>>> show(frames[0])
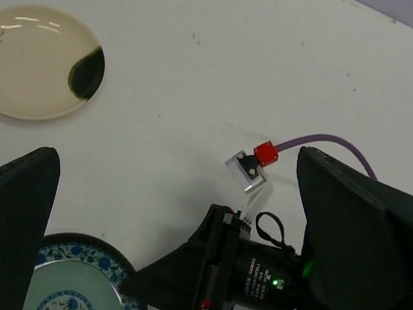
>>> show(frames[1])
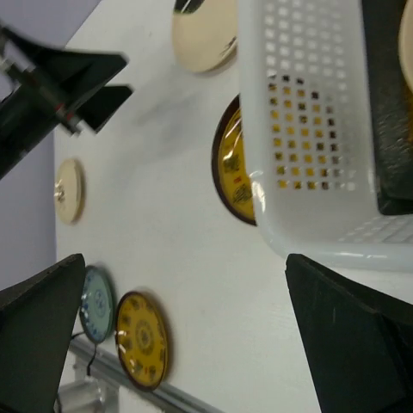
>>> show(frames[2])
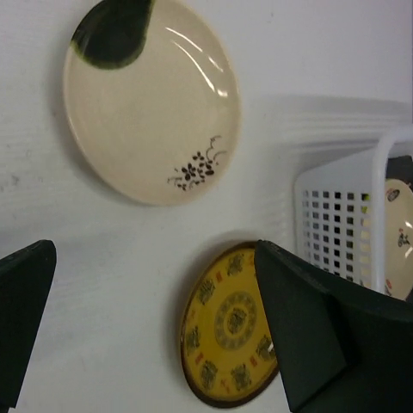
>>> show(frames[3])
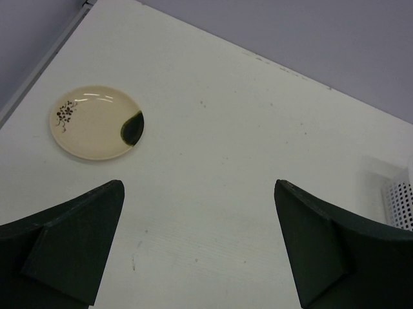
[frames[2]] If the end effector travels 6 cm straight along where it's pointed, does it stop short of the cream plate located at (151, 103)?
yes
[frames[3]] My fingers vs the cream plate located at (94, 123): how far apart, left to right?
left: 19.2 cm
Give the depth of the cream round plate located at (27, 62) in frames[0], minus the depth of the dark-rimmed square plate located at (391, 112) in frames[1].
21.4 cm
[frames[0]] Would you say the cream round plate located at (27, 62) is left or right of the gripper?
left
